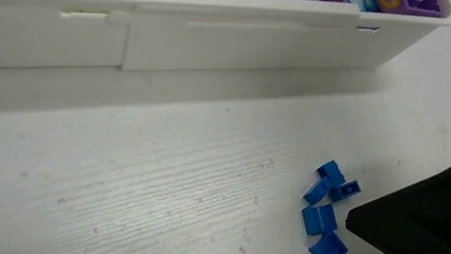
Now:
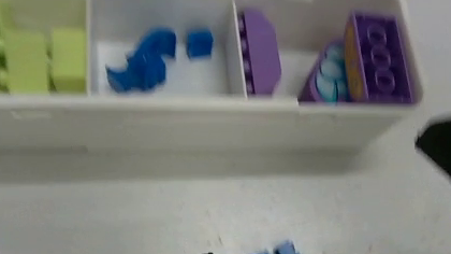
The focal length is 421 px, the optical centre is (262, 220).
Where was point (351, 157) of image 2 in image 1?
[369, 77]
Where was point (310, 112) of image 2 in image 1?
[368, 17]
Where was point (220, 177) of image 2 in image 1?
[258, 97]
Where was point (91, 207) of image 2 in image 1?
[135, 132]
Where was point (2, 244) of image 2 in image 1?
[43, 179]
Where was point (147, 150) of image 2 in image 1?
[184, 67]
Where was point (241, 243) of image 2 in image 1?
[290, 164]
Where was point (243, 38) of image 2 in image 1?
out of view
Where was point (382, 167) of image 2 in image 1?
[395, 86]
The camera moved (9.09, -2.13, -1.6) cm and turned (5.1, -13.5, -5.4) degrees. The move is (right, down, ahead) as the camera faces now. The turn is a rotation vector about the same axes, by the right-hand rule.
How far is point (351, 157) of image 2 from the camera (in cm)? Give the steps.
In image 1: (369, 77)
Lens distortion: small
Without the rotation = (369, 77) rotated by (-5.1, 13.5, 5.4) degrees = (492, 122)
Shift in x = 492 - 351 = 141 px
Pixels from centre = 492 - 262 = 230 px
Depth = (focal length * move right - pixels from centre * move ahead) / shift = (421 * 9.09 - 230 * (-1.6)) / 141 = (3826.89 - (-368)) / 141 = 4194.89 / 141 = 29.8 cm
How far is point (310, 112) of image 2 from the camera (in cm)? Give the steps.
In image 1: (368, 17)
Lens distortion: small
Without the rotation = (368, 17) rotated by (-5.1, 13.5, 5.4) degrees = (494, 61)
Shift in x = 494 - 310 = 184 px
Pixels from centre = 494 - 262 = 232 px
Depth = (focal length * move right - pixels from centre * move ahead) / shift = (421 * 9.09 - 232 * (-1.6)) / 184 = (3826.89 - (-371.2)) / 184 = 4198.09 / 184 = 22.8 cm
